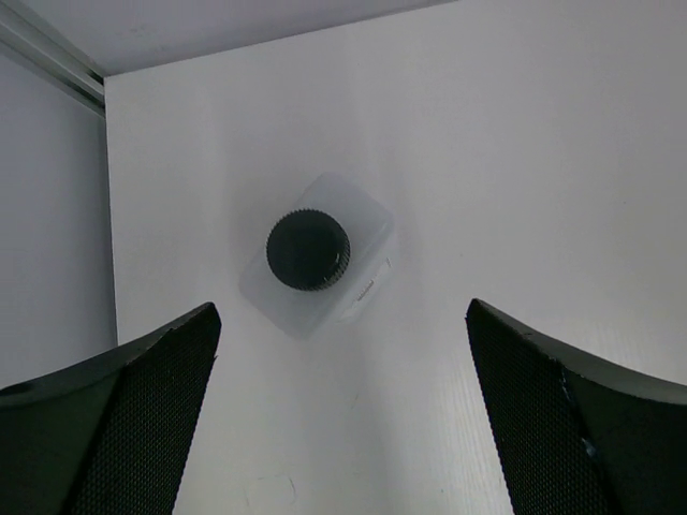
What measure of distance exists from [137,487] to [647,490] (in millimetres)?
97

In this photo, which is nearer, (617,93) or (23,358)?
(23,358)

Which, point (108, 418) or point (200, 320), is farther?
point (200, 320)

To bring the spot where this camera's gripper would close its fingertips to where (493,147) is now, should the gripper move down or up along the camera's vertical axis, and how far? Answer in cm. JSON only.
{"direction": "up", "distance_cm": 11.0}

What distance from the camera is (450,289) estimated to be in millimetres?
332

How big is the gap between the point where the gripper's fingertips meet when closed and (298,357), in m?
0.20

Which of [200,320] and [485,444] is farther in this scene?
[485,444]

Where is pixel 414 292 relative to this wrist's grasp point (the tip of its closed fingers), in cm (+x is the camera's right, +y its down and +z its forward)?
(5.6, 0.7, 18.5)

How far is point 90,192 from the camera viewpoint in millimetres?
399

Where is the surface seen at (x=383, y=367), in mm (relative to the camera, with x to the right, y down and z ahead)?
(29, 84, 331)

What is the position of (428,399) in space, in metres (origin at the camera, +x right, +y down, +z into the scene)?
(0.063, 0.108, 0.325)

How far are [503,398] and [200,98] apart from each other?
1.201ft

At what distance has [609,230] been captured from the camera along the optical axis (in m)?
0.32

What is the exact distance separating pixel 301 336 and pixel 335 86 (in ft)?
0.71

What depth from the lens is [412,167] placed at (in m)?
0.35

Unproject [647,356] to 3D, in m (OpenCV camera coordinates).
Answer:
(0.224, 0.072, 0.310)

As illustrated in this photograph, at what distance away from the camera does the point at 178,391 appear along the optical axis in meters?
0.11

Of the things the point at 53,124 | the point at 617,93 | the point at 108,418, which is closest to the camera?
the point at 108,418

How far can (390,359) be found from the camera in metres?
0.33

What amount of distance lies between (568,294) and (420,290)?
11.3cm

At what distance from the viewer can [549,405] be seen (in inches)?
3.47

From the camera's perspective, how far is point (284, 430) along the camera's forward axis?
33.5 cm

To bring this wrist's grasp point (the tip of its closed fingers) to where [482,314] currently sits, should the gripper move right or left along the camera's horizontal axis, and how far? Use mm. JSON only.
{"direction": "right", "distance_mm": 44}

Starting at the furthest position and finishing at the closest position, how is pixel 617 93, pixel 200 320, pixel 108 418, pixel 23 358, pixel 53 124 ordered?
pixel 53 124
pixel 617 93
pixel 23 358
pixel 200 320
pixel 108 418

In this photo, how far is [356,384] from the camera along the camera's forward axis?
1.091ft

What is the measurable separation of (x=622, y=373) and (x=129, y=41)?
1.373 feet

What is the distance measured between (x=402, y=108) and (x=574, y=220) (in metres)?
0.17
